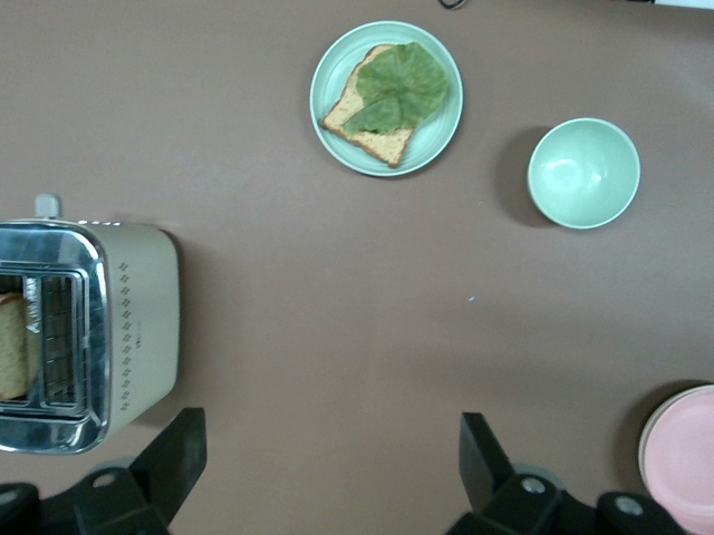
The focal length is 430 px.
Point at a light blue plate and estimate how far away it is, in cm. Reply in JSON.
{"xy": [432, 136], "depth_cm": 57.7}
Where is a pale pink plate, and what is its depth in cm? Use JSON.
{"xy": [677, 435], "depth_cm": 57.7}
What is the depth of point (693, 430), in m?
0.576
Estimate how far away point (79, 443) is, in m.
0.463
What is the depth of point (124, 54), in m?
0.597
